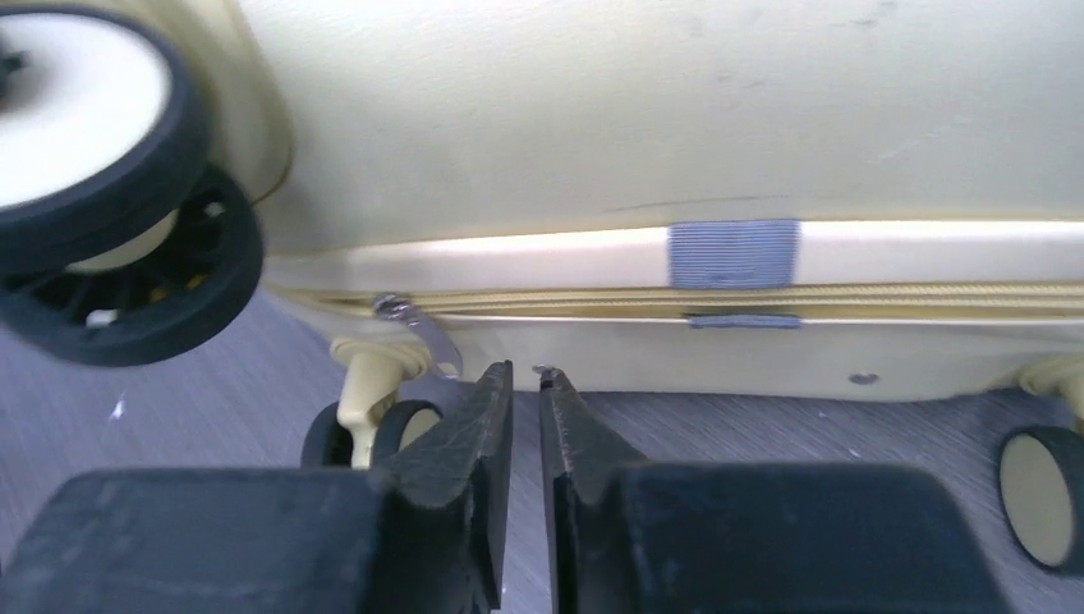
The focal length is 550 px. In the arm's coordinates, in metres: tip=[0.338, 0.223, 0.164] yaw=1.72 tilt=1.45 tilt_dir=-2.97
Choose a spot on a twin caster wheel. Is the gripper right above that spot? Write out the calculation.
Twin caster wheel: pixel (148, 256)
Where the gripper would land: (596, 509)
Offset right in the image ≈ -0.079 m
Offset up in the image ≈ 0.017 m
Image right, in the arm's axes = (cos(yaw), sin(yaw)) = (cos(1.72), sin(1.72)) = (-0.149, 0.989)
Image up, in the arm's axes = (-sin(yaw), cos(yaw)) = (-0.989, -0.149)
Move = offset right * image right + offset up * image up = -0.079 * (-0.149, 0.989) + 0.017 * (-0.989, -0.149) = (-0.005, -0.081) m
Target = tip + move = (0.338, 0.223) + (-0.005, -0.081) = (0.333, 0.142) m
Length of the move = sqrt((-0.005)^2 + (-0.081)^2) = 0.081 m
Lined up (within 0.02 m)? 0.081 >= 0.02, so no
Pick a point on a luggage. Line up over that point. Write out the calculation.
Luggage: pixel (683, 195)
Where the gripper would land: (596, 509)
Offset right in the image ≈ 0.047 m
Offset up in the image ≈ 0.033 m
Image right, in the arm's axes = (cos(yaw), sin(yaw)) = (cos(1.72), sin(1.72)) = (-0.149, 0.989)
Image up, in the arm's axes = (-sin(yaw), cos(yaw)) = (-0.989, -0.149)
Move = offset right * image right + offset up * image up = 0.047 * (-0.149, 0.989) + 0.033 * (-0.989, -0.149) = (-0.040, 0.042) m
Target = tip + move = (0.338, 0.223) + (-0.040, 0.042) = (0.298, 0.265) m
Length of the move = sqrt((-0.040)^2 + 0.042^2) = 0.058 m
Already lined up (within 0.02 m)? 0.058 >= 0.02, so no
